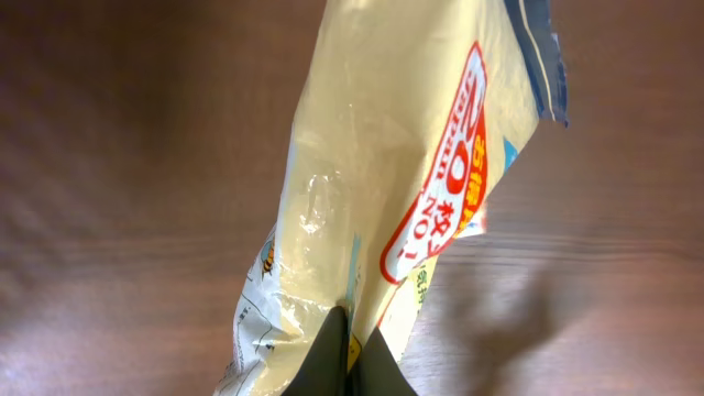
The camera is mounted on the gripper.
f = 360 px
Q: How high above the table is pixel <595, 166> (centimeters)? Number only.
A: 0.0
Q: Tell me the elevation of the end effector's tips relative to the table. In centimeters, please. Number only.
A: 21.1
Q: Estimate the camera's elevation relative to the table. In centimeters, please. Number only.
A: 29.0
